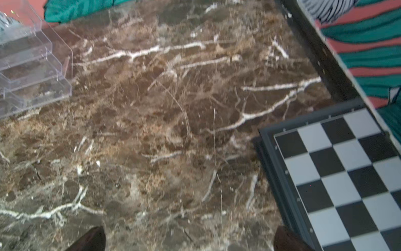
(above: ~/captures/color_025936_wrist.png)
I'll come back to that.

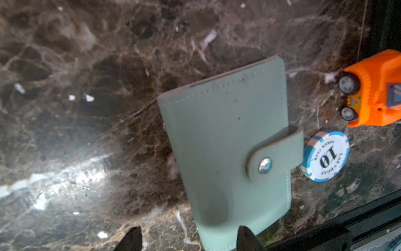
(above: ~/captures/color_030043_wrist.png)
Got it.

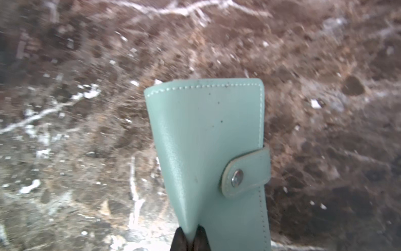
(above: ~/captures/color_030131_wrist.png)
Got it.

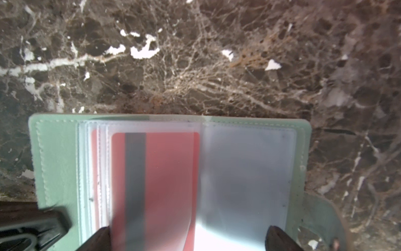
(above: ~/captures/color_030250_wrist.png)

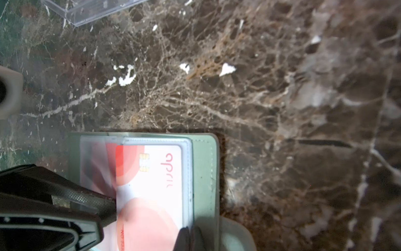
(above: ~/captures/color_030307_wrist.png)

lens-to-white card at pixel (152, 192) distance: 103 millimeters
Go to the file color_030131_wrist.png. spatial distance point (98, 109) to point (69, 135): 48 millimeters
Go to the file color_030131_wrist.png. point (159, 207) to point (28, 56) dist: 268 millimeters
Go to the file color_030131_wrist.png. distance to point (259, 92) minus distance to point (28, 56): -127 millimeters
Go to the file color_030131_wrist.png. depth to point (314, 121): 154 millimeters
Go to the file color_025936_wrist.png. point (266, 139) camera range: 208 millimeters
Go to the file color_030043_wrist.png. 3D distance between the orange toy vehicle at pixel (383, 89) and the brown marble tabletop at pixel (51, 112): 190 millimeters
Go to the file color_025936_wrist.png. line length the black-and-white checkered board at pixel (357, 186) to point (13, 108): 530 millimeters
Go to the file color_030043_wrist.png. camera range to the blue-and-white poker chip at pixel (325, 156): 139 millimeters
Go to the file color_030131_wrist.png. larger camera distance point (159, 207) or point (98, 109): Point (98, 109)
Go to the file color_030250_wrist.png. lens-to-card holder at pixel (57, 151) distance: 80 millimeters
